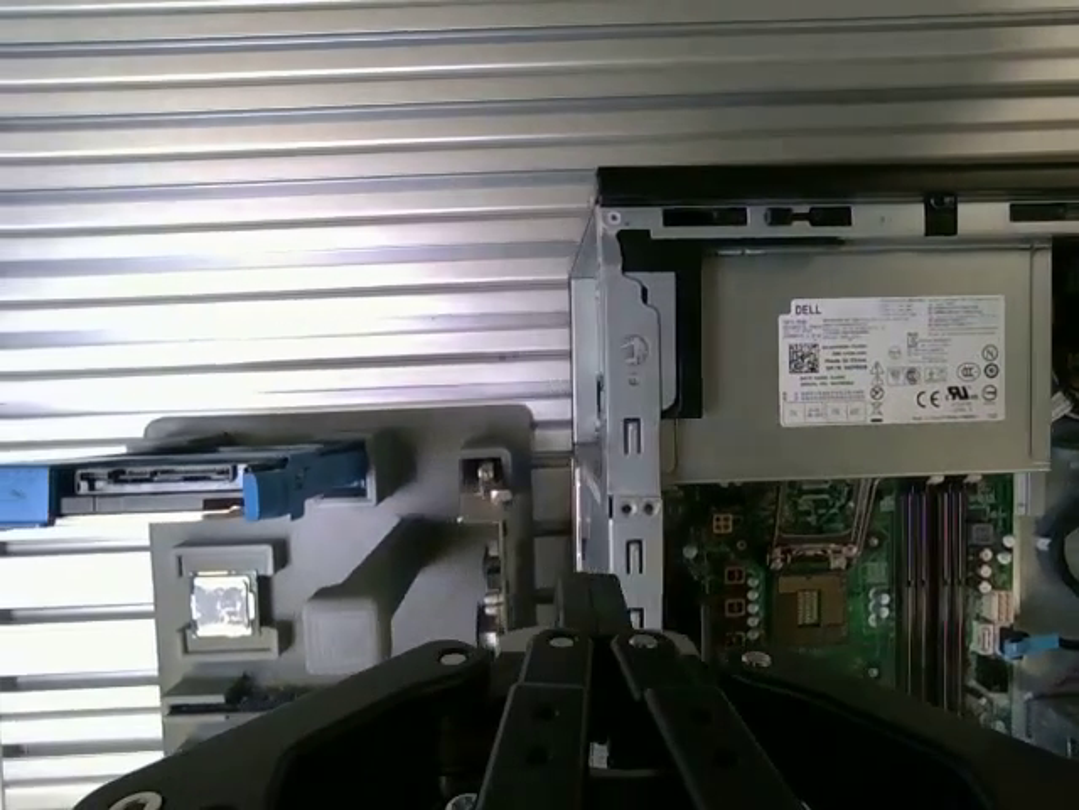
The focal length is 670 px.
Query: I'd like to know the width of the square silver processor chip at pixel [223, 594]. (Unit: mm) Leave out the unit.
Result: 35
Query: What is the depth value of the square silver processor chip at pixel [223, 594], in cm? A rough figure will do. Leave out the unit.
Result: 36
